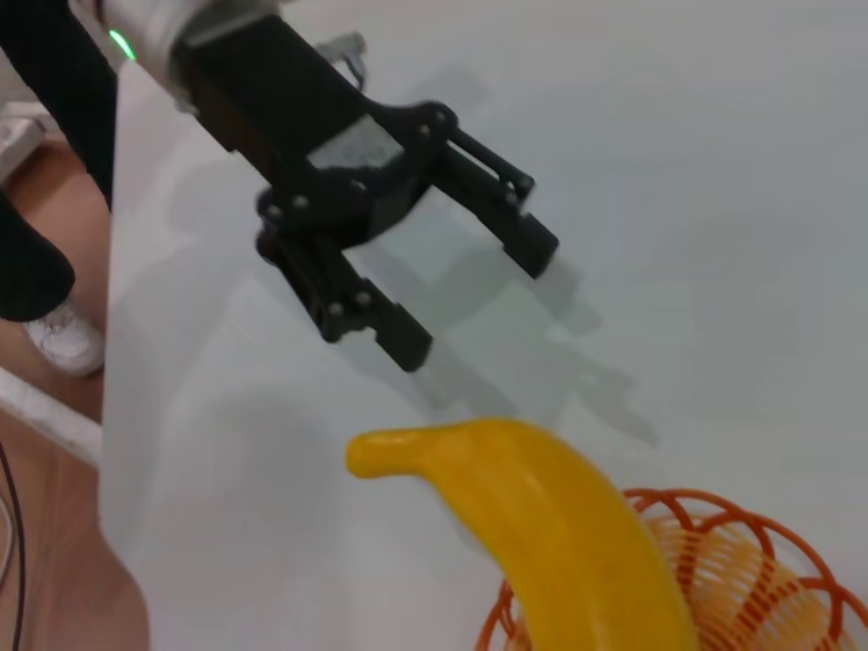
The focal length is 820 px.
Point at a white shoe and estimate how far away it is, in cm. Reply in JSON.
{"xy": [61, 341], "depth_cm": 148.8}
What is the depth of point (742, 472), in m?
0.33
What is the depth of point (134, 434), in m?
0.41
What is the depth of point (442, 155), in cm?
31.4
